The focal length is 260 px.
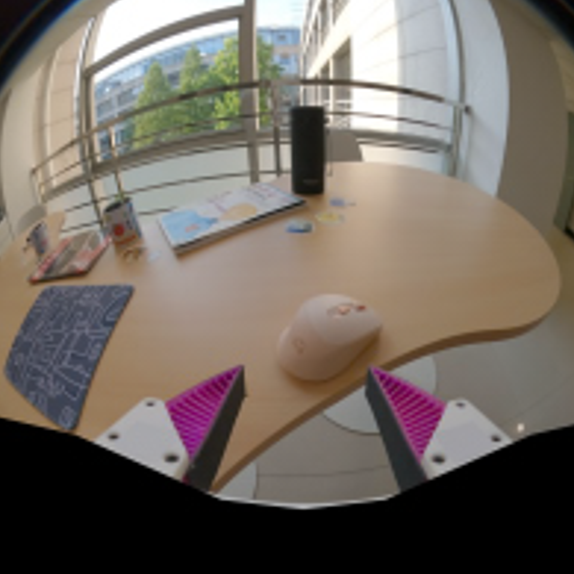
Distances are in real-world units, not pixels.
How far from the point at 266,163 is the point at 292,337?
1.70 m

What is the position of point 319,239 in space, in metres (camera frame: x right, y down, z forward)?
(0.053, -0.078, 0.421)

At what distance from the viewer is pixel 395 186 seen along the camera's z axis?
0.63m

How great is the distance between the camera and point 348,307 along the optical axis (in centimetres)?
24.7

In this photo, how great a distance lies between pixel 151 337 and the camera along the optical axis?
0.28 m

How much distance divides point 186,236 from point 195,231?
23 mm

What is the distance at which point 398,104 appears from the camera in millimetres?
1476

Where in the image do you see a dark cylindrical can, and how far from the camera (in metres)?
[310,148], 0.514 metres

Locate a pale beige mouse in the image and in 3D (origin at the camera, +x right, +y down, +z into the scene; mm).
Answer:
[331, 334], at (38, 41, 221)

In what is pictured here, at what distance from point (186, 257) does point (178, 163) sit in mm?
1654

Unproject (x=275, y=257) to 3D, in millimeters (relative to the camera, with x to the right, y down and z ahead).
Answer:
(-18, -44, 386)

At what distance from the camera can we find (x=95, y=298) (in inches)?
12.97

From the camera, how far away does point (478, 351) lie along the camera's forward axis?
104.0 centimetres

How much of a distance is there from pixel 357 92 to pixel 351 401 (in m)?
1.81

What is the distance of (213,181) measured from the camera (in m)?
1.75

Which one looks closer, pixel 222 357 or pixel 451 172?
pixel 222 357

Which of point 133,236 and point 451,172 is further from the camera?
point 451,172

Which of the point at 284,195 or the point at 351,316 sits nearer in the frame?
the point at 351,316

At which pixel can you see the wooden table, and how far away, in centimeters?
(416, 257), 36.7 centimeters

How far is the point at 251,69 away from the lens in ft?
3.94
